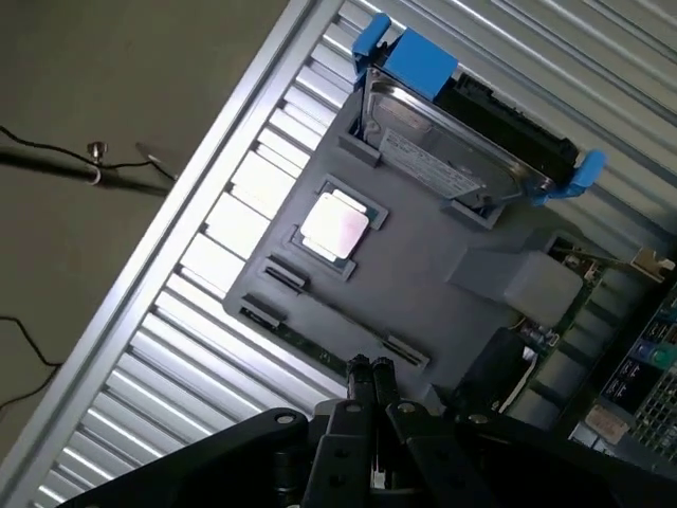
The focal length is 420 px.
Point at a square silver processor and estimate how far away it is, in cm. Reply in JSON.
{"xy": [336, 222], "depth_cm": 31.6}
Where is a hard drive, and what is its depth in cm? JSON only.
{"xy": [469, 147], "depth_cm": 18.8}
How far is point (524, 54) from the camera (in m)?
0.326
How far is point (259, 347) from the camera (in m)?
0.340
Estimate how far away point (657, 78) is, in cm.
32.2
